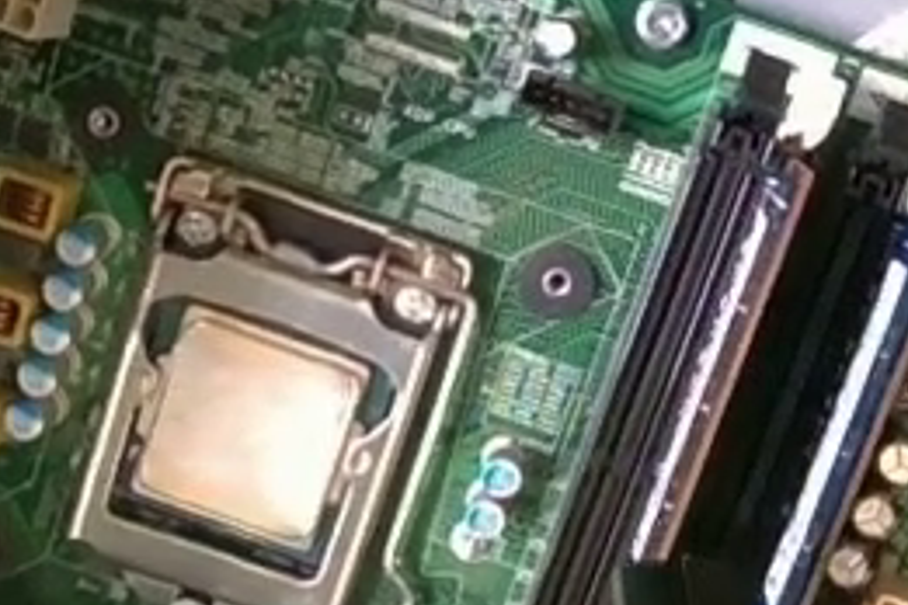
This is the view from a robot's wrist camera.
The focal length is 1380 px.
Can I get the width of the CPU socket at (304, 332)?
roughly 51 mm
what is distance of the CPU socket at (304, 332) to the camera
roughly 212 mm
